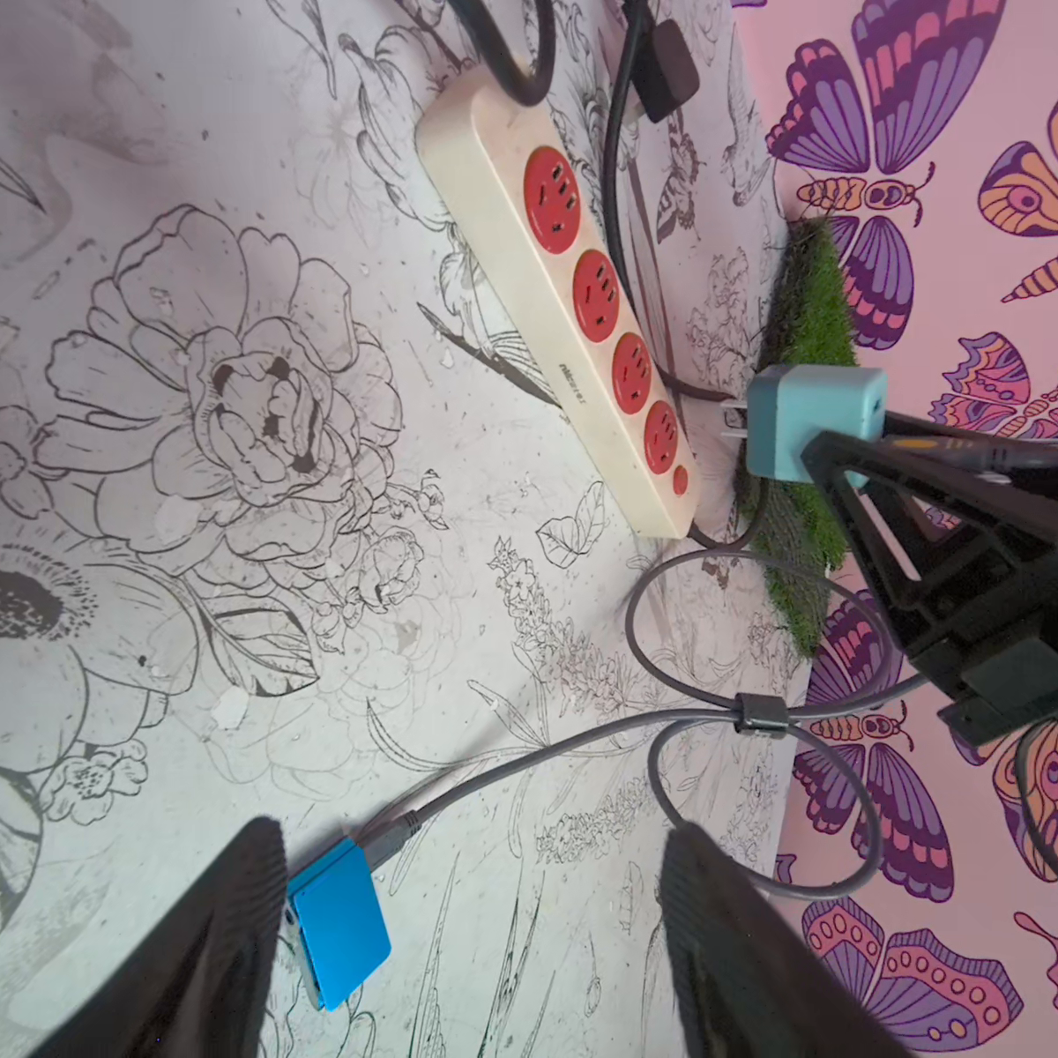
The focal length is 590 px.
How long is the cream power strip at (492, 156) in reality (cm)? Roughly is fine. 24 cm
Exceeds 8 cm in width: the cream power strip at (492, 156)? No
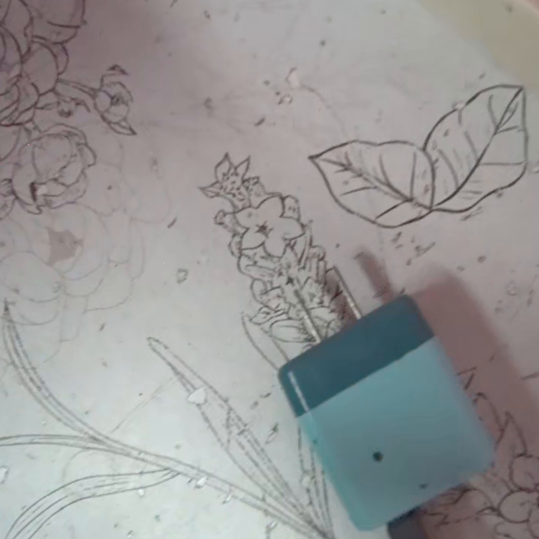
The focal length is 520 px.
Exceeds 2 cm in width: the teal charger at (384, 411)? Yes
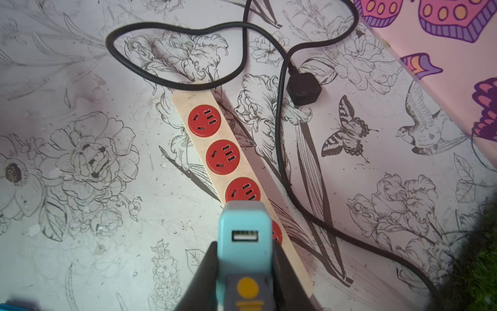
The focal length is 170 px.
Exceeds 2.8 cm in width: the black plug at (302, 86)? Yes
